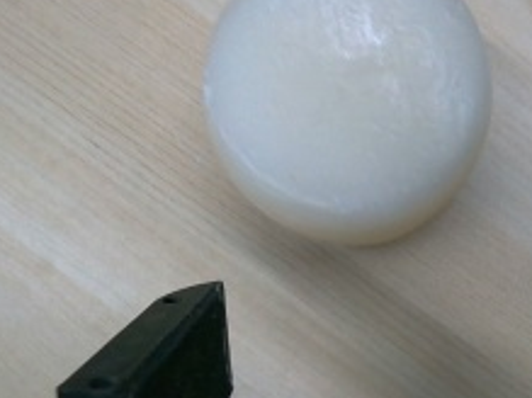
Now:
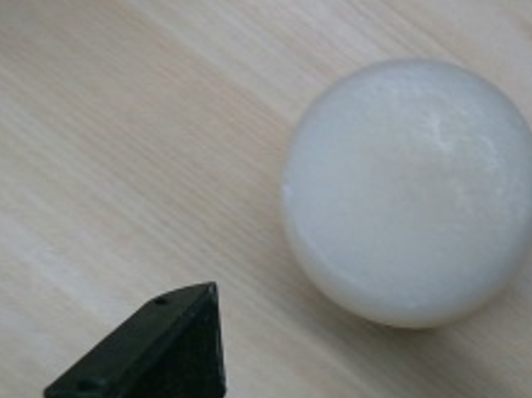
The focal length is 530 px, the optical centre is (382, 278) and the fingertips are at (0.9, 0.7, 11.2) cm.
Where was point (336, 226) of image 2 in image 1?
[259, 127]
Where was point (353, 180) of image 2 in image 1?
[277, 77]
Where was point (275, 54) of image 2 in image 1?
out of view
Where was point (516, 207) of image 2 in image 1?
[456, 103]
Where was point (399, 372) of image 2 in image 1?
[349, 298]
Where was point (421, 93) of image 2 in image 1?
out of view
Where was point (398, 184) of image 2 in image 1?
[326, 80]
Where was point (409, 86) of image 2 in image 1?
out of view
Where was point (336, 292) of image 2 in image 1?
[264, 201]
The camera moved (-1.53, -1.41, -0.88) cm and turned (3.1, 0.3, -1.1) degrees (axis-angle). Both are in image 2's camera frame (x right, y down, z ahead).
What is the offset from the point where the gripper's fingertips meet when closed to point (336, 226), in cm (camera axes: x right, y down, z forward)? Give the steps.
Same point in image 1: (259, 127)
Lens distortion: small
With the camera's turn undone = (259, 127) rotated by (-3.1, -0.3, 1.1) degrees = (260, 155)
Disparity in x = 260 - 336 = -76 px
Pixels from centre = 260 - 382 = -122 px
Depth = (focal length * move right - pixels from centre * move ahead) / disparity = (530 * (-1.53) - (-122) * (-0.88)) / (-76) = (-810.9 - 107.36) / (-76) = -918.26 / (-76) = 12.1 cm
Right of the camera = (x - centre x) * depth / focal length = (336 - 382) * 12.1 / 530 = -1.1 cm
Down from the camera = (y - centre y) * depth / focal length = (226 - 278) * 12.1 / 530 = -1.2 cm
Offset = (right, down, depth) - fingertips = (-1.1, -1.2, 12.1) - (0.9, 0.7, 11.2) = (-2.0, -1.9, 0.9) cm
Between the fingers? maybe
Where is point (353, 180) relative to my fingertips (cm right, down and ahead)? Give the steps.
Same point in image 1: (277, 77)
Lens distortion: small
With the camera's turn undone = (277, 77) rotated by (-3.1, -0.3, 1.1) degrees = (280, 107)
Disparity in x = 280 - 353 = -73 px
Pixels from centre = 280 - 382 = -102 px
Depth = (focal length * move right - pixels from centre * move ahead) / disparity = (530 * (-1.53) - (-102) * (-0.88)) / (-73) = (-810.9 - 89.76) / (-73) = -900.66 / (-73) = 12.3 cm
Right of the camera = (x - centre x) * depth / focal length = (353 - 382) * 12.3 / 530 = -0.7 cm
Down from the camera = (y - centre y) * depth / focal length = (180 - 278) * 12.3 / 530 = -2.3 cm
Offset = (right, down, depth) - fingertips = (-0.7, -2.3, 12.3) - (0.9, 0.7, 11.2) = (-1.6, -3.0, 1.1) cm
Between the fingers? no
